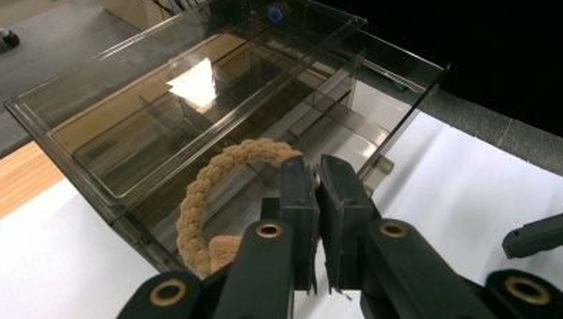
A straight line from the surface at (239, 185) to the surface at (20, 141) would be 131.6 cm long.
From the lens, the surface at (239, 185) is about 23.3 cm away.
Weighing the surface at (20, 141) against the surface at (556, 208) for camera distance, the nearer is the surface at (556, 208).
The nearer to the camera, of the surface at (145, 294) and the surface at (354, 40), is the surface at (145, 294).
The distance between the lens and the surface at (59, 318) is 21.5 cm.
